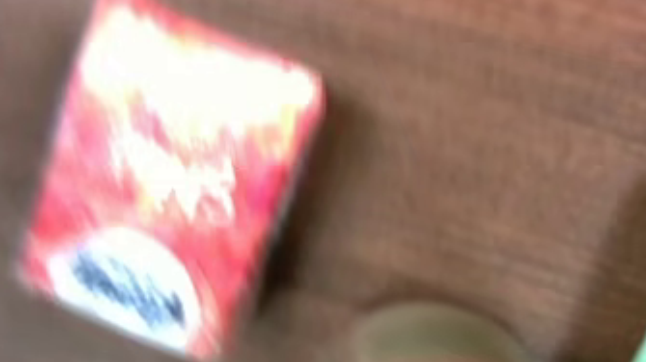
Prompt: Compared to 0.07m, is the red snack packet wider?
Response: no

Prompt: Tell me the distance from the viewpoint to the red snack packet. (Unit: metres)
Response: 0.139m

